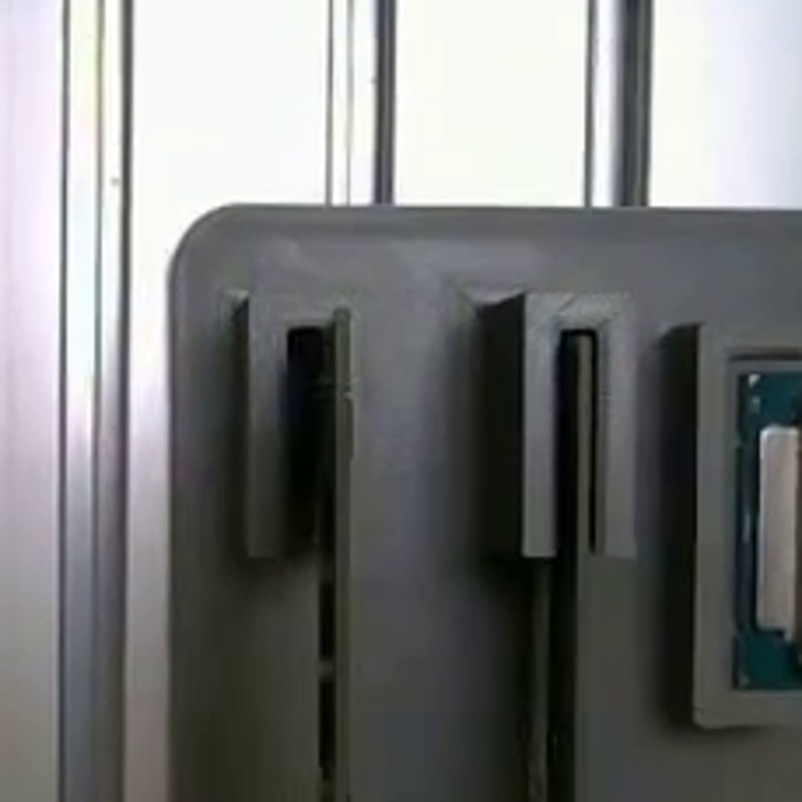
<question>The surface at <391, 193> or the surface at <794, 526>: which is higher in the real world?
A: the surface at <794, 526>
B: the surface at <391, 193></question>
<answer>A</answer>
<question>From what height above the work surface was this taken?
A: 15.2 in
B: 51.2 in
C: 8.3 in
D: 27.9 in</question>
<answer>C</answer>
